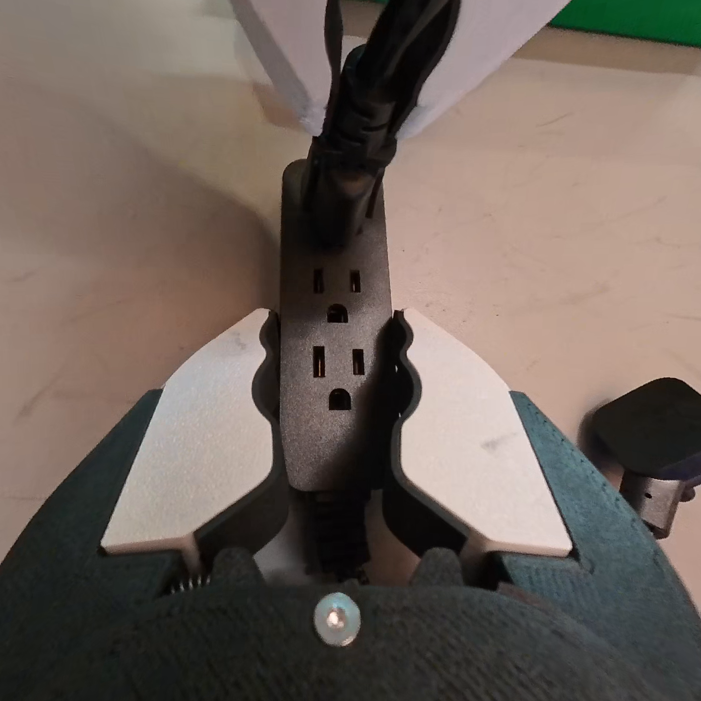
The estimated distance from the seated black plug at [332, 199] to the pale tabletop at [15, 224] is 13 cm.
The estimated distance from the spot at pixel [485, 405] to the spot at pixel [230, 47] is 20 cm.
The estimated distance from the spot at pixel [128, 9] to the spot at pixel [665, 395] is 28 cm.
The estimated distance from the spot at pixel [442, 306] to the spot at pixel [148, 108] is 15 cm.
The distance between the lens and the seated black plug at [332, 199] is 12 cm.
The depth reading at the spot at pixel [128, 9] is 18 cm.
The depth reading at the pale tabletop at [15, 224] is 15 cm.
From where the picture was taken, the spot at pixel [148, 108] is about 17 cm away.
